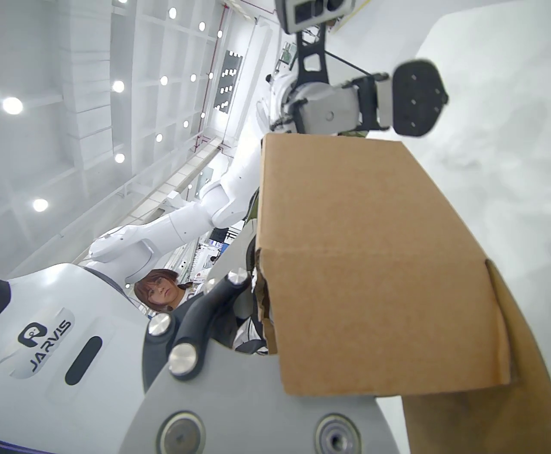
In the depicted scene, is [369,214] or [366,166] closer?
[369,214]

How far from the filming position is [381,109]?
17.6cm

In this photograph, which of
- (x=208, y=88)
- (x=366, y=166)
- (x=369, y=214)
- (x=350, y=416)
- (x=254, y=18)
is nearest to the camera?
(x=350, y=416)

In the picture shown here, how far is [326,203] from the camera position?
0.256 feet

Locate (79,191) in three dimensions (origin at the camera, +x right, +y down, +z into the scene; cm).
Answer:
(-389.4, -48.1, 394.4)

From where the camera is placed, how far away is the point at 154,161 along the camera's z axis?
567.3 centimetres

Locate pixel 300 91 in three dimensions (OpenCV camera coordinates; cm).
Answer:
(3.3, -13.8, 22.6)

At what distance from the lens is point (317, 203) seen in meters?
0.077

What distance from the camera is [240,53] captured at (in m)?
5.710

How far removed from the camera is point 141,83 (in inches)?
166.11

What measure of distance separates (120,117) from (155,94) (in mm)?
1048

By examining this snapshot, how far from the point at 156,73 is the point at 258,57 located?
8.912 feet

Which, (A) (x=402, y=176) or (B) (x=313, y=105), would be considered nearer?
(A) (x=402, y=176)

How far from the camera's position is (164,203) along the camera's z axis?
5.618 m

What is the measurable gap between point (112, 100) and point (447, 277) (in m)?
5.638

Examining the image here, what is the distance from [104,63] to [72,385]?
5.106 m

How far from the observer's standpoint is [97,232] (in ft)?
14.865
